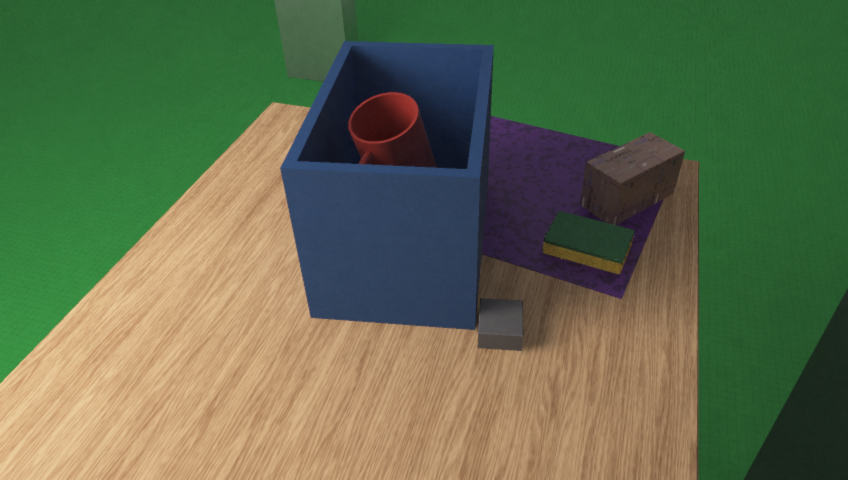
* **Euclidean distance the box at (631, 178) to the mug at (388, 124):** 33.1 centimeters.
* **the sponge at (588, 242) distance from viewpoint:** 86.1 centimeters.
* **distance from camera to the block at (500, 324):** 75.8 centimeters.
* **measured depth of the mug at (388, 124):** 81.6 centimeters.
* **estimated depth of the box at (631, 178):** 88.2 centimeters.
